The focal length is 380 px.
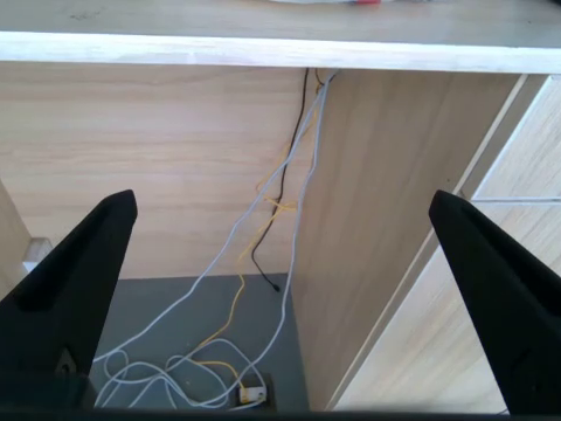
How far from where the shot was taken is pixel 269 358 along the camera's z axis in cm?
105.8

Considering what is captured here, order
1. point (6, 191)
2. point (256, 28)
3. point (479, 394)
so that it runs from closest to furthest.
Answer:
point (256, 28), point (479, 394), point (6, 191)

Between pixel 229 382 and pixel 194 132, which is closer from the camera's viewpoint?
pixel 194 132

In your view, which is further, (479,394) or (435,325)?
(479,394)

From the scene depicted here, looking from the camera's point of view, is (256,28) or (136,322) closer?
(256,28)

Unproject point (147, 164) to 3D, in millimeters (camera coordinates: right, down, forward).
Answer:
(-302, -104, 889)

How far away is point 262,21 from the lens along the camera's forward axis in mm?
250

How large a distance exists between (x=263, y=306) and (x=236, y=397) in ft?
0.837

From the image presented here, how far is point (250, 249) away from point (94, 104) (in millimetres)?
568

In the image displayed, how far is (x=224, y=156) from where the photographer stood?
898 millimetres

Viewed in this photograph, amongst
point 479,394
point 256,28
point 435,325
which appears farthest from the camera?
point 479,394

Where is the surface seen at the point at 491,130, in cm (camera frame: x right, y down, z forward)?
(17.8, -6.7, 34.5)

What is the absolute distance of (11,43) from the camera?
217 millimetres

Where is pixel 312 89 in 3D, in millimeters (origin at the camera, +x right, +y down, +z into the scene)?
(64, -238, 791)

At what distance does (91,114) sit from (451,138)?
683 millimetres

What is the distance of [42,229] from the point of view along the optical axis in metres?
0.991

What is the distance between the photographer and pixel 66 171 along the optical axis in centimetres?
87.6

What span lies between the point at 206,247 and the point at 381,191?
0.660m

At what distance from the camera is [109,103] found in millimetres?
777

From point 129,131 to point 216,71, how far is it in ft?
0.757

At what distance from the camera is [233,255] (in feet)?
3.767

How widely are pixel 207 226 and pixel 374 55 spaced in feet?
2.797

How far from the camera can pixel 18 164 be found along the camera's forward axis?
84.8 cm
